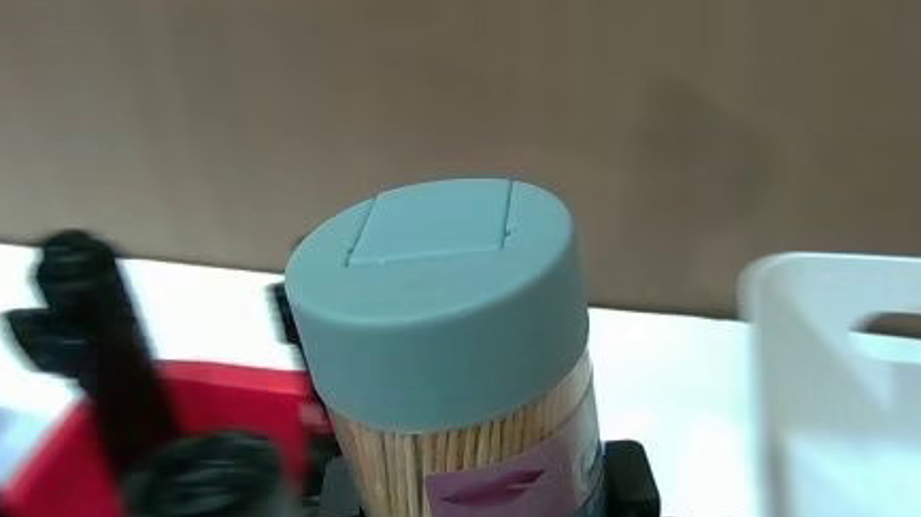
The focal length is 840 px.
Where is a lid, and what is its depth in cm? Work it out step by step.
Pixel: (437, 296)
Endpoints: (298, 328), (582, 281)
Apparent size = √((582 - 298)² + (328 - 281)²) = 288 px
True size ≈ 4.2 cm
Distance = focal length · true size / apparent size = 840 · 4.2 / 288 = 12.2 cm
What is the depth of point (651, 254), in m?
0.517
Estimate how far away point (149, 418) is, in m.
0.383
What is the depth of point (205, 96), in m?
0.532
